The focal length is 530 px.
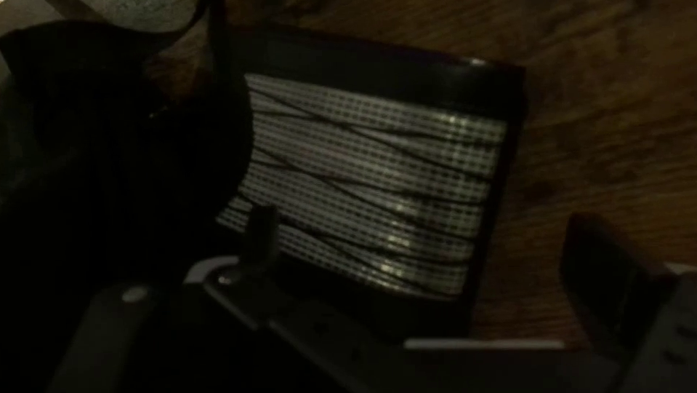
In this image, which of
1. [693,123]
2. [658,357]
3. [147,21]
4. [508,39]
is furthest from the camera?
[147,21]

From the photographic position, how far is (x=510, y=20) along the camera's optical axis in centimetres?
16.5

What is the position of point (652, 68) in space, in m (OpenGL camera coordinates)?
(0.082, 0.035, -0.147)

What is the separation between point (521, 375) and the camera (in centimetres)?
9.1

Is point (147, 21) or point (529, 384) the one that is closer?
point (529, 384)

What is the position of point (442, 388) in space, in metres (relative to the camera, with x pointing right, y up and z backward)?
(0.013, -0.027, -0.076)

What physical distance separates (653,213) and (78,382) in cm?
14.7

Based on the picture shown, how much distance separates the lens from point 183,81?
0.251 metres

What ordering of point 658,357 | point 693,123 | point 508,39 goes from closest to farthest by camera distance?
point 658,357 < point 693,123 < point 508,39

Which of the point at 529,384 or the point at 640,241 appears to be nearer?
the point at 529,384

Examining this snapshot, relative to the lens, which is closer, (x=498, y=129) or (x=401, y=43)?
(x=498, y=129)

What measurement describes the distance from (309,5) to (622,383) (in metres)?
0.169

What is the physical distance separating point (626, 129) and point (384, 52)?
7.2 cm

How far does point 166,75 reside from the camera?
0.257m

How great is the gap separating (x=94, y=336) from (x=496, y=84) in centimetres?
11.7

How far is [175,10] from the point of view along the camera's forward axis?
0.246m

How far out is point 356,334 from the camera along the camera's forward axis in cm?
9.0

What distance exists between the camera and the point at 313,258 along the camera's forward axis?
0.182 m

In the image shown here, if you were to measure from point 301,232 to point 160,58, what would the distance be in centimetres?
13.3

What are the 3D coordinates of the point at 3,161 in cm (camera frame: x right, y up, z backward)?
(-15.5, 1.6, -23.3)

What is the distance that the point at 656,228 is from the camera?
153 millimetres

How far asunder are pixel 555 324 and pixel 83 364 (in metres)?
0.140

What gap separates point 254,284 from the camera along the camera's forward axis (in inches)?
4.44
